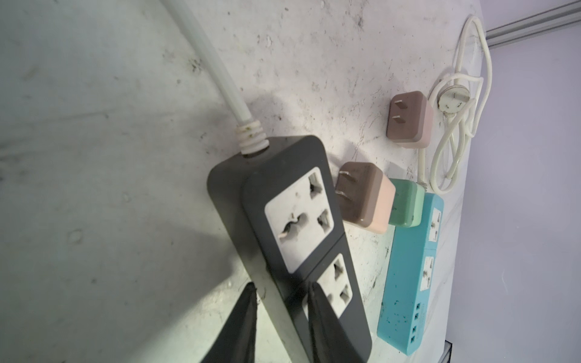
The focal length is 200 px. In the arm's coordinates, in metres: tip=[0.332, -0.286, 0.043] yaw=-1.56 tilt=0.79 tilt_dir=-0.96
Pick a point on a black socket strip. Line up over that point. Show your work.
Black socket strip: pixel (301, 226)
Spot straight below the gripper: (284, 296)
Gap right in the picture ≈ 0.006 m
Gap up in the picture ≈ 0.031 m
Picture right, in the arm's axes = (cos(yaw), sin(yaw)) = (cos(-1.56), sin(-1.56)) = (0.011, -1.000)
Picture up, in the arm's axes = (-sin(yaw), cos(yaw)) = (1.000, 0.011)
Move = gap right * picture right + gap up * picture up = 0.006 * (0.011, -1.000) + 0.031 * (1.000, 0.011) = (0.031, -0.006) m
Target = tip + move = (0.332, -0.286) + (0.031, -0.006) = (0.363, -0.292) m
Length of the move = sqrt(0.031^2 + (-0.006)^2) = 0.032 m
Lined up already (within 0.02 m)? 0.032 >= 0.02, so no
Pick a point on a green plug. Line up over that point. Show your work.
Green plug: pixel (406, 204)
Spot straight below the gripper: (284, 296)
Gap right in the picture ≈ 0.143 m
Gap up in the picture ≈ 0.023 m
Picture right, in the arm's axes = (cos(yaw), sin(yaw)) = (cos(-1.56), sin(-1.56)) = (0.011, -1.000)
Picture up, in the arm's axes = (-sin(yaw), cos(yaw)) = (1.000, 0.011)
Move = gap right * picture right + gap up * picture up = 0.143 * (0.011, -1.000) + 0.023 * (1.000, 0.011) = (0.025, -0.143) m
Target = tip + move = (0.332, -0.286) + (0.025, -0.143) = (0.357, -0.429) m
Length of the move = sqrt(0.025^2 + (-0.143)^2) = 0.145 m
Lined up already (within 0.02 m)? 0.145 >= 0.02, so no
